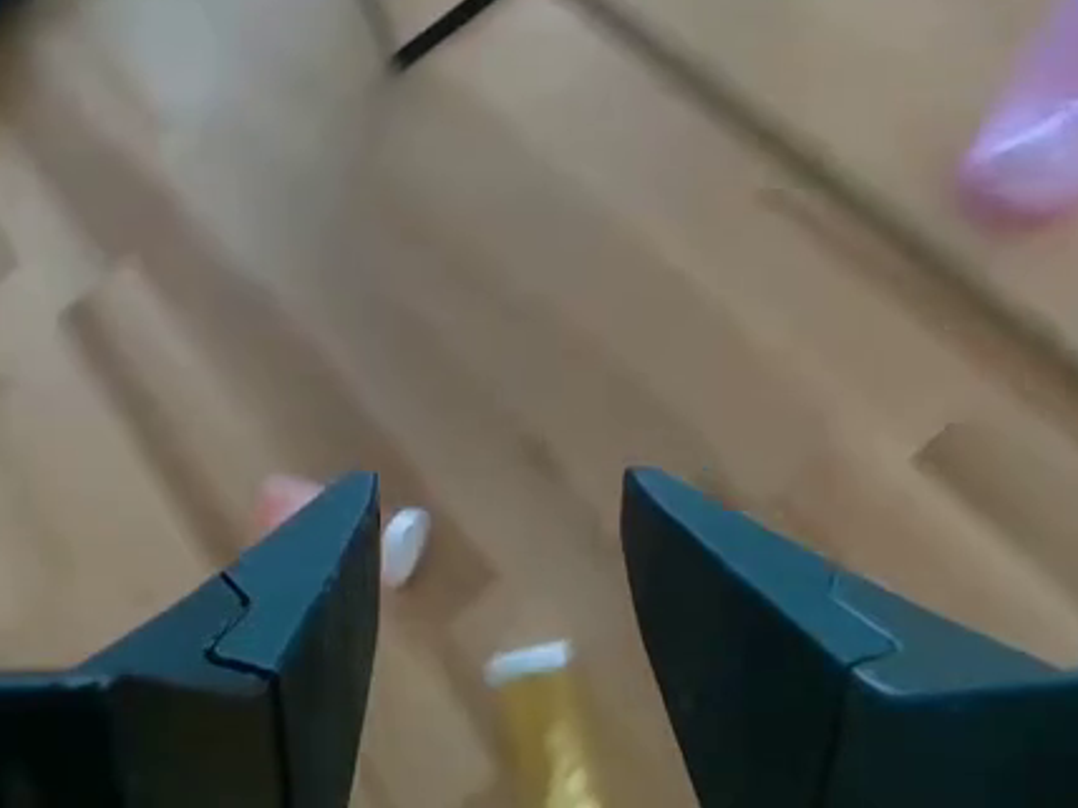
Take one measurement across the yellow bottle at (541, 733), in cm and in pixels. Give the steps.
Real size: about 2.9 cm
Edges: (504, 741), (586, 724)
Apparent size = sqrt((586 - 504)^2 + (741 - 724)^2) = 84 px
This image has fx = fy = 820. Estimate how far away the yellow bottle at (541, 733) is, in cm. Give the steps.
Distance = focal length * real size / apparent size = 820 * 2.9 / 84 = 28.3 cm
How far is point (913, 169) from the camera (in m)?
0.168
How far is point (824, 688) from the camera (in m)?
0.061
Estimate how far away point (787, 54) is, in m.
0.184
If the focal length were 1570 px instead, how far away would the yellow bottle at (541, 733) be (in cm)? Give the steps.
Distance = focal length * real size / apparent size = 1570 * 2.9 / 84 = 54.2 cm
